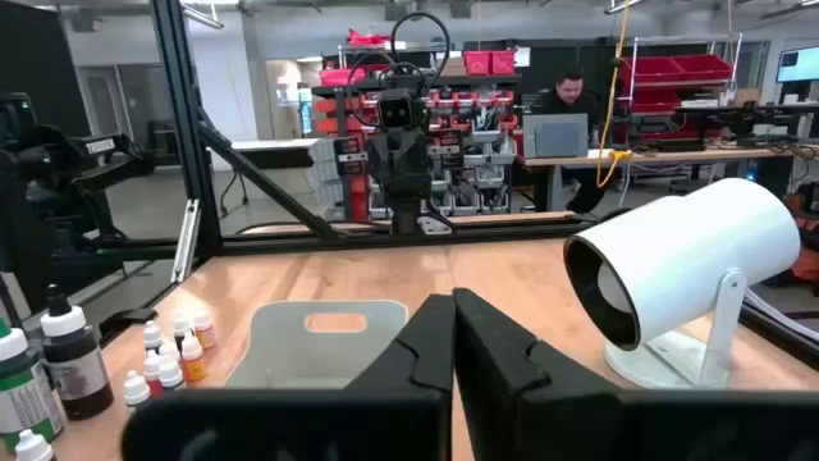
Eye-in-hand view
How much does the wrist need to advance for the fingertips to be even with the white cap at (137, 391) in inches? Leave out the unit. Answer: 7
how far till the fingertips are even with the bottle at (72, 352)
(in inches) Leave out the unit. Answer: 8
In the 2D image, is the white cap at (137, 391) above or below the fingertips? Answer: below
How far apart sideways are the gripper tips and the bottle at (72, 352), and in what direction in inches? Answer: left by 12
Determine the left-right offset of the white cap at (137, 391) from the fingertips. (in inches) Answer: left by 9
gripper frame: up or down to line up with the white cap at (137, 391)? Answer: down
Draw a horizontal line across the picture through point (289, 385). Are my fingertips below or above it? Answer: above
